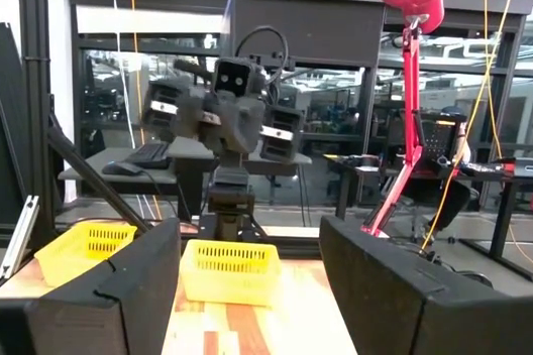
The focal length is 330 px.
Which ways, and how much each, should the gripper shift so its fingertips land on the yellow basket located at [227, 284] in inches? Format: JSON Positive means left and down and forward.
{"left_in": 0.2, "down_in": 10.7, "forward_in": 11.8}

